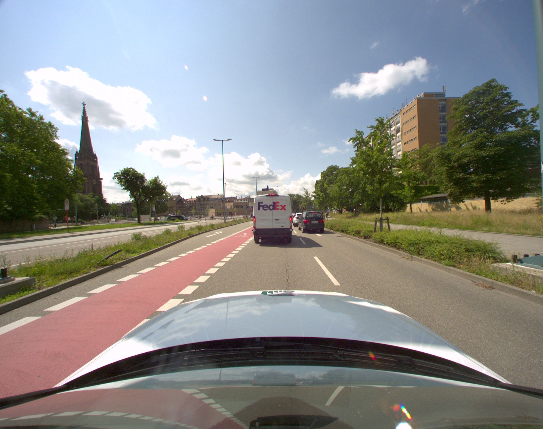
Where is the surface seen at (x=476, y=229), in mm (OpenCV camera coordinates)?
(11244, 886, 11327)

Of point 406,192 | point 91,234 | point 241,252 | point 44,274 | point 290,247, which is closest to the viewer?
point 44,274

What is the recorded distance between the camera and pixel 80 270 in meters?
5.19

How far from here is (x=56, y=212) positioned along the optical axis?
38.1 meters

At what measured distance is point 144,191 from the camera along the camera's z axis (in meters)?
39.7

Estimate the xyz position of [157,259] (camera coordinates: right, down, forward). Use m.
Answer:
(-4.07, 1.58, 7.02)

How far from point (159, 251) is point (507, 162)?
934 inches

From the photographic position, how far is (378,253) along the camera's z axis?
7.65m

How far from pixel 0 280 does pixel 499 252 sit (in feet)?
37.4

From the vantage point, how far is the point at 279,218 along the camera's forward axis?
997 centimetres

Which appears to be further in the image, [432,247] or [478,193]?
[478,193]

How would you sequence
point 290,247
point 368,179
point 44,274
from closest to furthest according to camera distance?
point 44,274
point 290,247
point 368,179

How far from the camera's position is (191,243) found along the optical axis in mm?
11091

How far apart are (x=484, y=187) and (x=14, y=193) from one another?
165 ft

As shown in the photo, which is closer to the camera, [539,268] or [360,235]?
[539,268]

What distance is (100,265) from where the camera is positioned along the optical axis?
5.70 metres

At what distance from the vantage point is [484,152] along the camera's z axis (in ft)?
48.1

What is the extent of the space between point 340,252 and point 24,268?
30.7 feet

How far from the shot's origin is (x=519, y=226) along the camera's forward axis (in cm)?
1004

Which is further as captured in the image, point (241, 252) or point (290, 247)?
point (290, 247)

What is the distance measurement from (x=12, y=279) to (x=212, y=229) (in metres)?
16.6

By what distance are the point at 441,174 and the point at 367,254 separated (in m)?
18.9

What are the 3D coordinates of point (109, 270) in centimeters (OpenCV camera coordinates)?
(-465, 157, 568)
